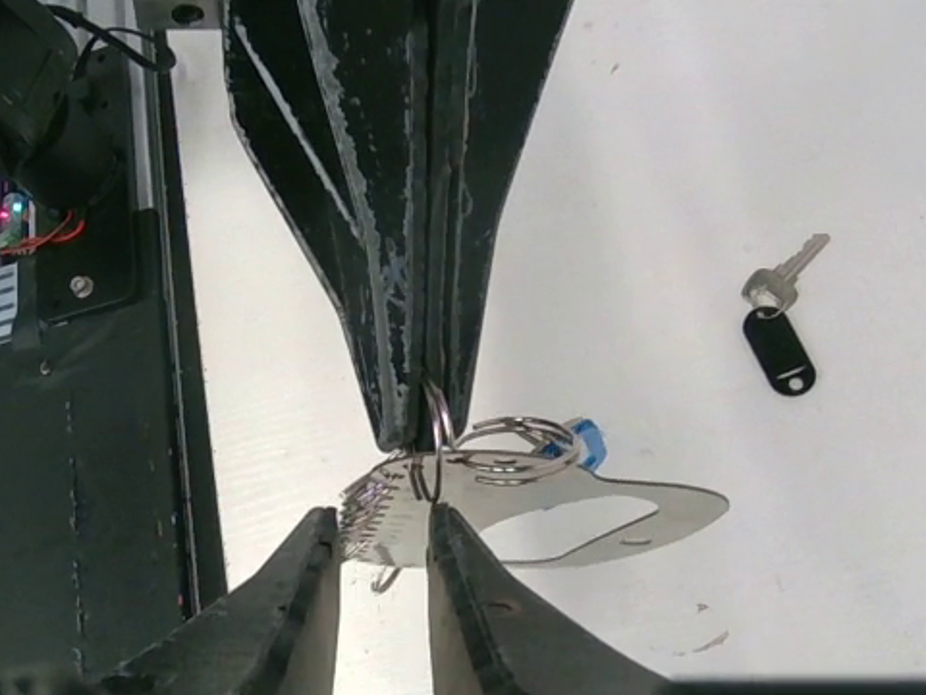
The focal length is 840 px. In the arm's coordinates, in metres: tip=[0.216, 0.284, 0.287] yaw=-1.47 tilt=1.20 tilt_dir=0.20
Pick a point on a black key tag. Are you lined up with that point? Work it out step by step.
Black key tag: at (770, 333)
Spot straight below the gripper: (384, 527)
Gap right in the picture ~ 0.127 m
Gap up in the picture ~ 0.138 m
Picture right, in the arm's axes = (cos(yaw), sin(yaw)) = (cos(-1.47), sin(-1.47)) = (0.101, -0.995)
Picture up, in the arm's axes = (-sin(yaw), cos(yaw)) = (0.995, 0.101)
Move = gap right * picture right + gap up * picture up = 0.127 * (0.101, -0.995) + 0.138 * (0.995, 0.101) = (0.150, -0.112) m
New position = tip + move = (0.216, 0.284) + (0.150, -0.112) = (0.366, 0.172) m
Length of the move = sqrt(0.150**2 + (-0.112)**2) = 0.187 m
Lined up (within 0.02 m)? 0.187 >= 0.02, so no
